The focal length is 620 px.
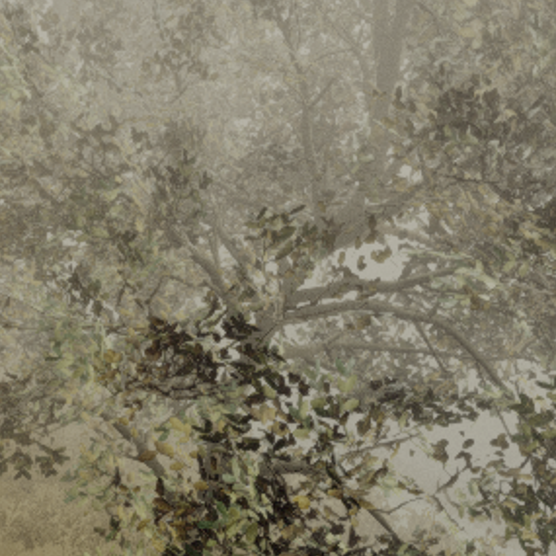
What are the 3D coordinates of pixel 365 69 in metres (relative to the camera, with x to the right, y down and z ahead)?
(1.20, -2.91, 8.85)

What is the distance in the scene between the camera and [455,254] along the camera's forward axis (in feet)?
17.8

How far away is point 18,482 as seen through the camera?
10.7 metres

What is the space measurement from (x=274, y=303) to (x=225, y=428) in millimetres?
1818

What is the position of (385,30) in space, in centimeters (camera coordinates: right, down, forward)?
(144, -340, 871)

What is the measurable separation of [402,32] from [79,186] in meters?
4.57

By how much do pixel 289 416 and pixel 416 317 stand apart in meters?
3.06

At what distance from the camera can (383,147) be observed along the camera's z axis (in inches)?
345

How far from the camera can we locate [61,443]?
1363 cm

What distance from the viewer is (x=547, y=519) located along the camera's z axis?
535cm

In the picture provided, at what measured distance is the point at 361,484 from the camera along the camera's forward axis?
408 centimetres

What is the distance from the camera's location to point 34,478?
1129cm

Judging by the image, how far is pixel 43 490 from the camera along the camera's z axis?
32.9 feet

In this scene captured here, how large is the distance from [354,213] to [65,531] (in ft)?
19.3

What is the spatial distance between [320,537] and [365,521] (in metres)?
13.6

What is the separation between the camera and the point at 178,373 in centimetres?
476
